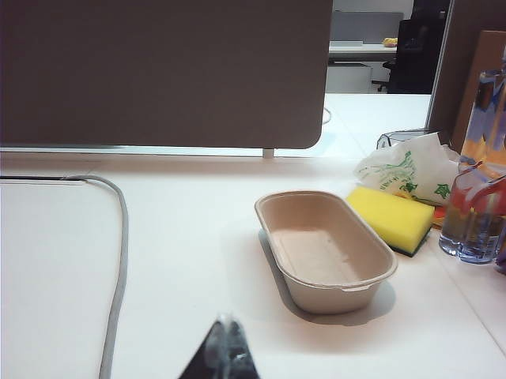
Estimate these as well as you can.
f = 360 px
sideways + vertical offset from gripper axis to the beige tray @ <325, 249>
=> The in-plane displacement from the gripper axis to the beige tray @ <325, 249> amounts to 82 mm right and 195 mm down.
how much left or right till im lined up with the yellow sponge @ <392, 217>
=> 160 mm right to line up with the yellow sponge @ <392, 217>.
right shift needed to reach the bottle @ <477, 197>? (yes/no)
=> yes
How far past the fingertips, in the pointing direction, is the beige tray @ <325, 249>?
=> 256 mm from the fingertips.
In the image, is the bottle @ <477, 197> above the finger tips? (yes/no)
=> Yes.
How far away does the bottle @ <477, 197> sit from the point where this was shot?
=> Looks like 373 mm.
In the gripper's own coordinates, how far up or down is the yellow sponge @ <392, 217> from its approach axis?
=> For the arm to point straight at the yellow sponge @ <392, 217>, its up/down shift in the tool frame is 166 mm down.
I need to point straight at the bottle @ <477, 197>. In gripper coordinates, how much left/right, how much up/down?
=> In the tool frame, pointing the fingers straight at the bottle @ <477, 197> calls for a shift of 231 mm right and 121 mm down.
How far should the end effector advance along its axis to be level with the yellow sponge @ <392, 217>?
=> The yellow sponge @ <392, 217>: 281 mm.
